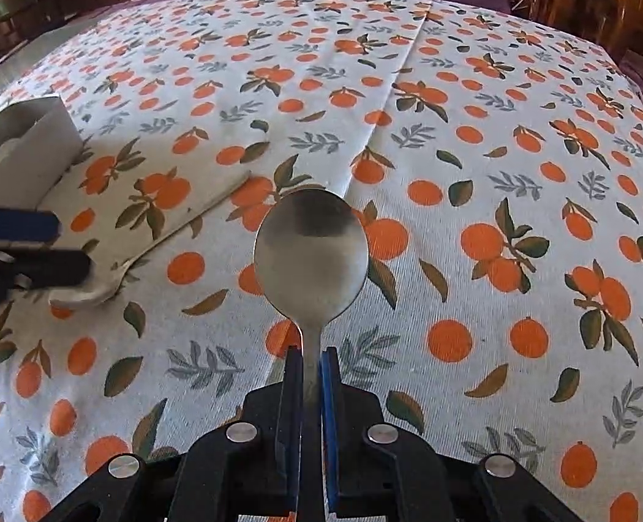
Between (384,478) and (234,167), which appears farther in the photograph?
(234,167)

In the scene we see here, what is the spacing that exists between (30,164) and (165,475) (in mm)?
274

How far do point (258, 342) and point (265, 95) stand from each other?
0.722ft

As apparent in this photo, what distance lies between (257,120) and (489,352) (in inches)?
8.93

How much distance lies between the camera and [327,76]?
12.28 inches

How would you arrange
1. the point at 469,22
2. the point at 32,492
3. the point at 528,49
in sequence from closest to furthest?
the point at 32,492 < the point at 528,49 < the point at 469,22

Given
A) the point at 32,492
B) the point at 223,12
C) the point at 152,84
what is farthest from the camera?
the point at 223,12

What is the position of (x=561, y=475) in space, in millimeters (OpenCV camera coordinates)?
(105, 92, 119)

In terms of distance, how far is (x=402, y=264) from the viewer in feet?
0.617

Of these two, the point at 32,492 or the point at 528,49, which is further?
the point at 528,49

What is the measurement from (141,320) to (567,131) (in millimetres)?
344

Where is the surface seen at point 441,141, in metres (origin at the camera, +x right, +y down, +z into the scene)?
(0.085, -0.085, 0.248)

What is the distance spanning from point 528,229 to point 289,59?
0.279 m

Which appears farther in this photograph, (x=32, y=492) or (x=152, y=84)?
(x=152, y=84)

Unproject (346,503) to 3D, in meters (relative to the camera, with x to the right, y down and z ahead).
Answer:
(0.005, 0.049, 0.065)

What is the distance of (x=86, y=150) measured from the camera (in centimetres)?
27.7

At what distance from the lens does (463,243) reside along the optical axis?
0.637ft

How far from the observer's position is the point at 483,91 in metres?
0.292

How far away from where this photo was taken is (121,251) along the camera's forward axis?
0.670ft

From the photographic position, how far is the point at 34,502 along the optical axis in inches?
4.53

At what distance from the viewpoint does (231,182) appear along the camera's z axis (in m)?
0.232

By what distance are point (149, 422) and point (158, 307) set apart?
0.060 meters

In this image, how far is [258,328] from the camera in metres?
0.171
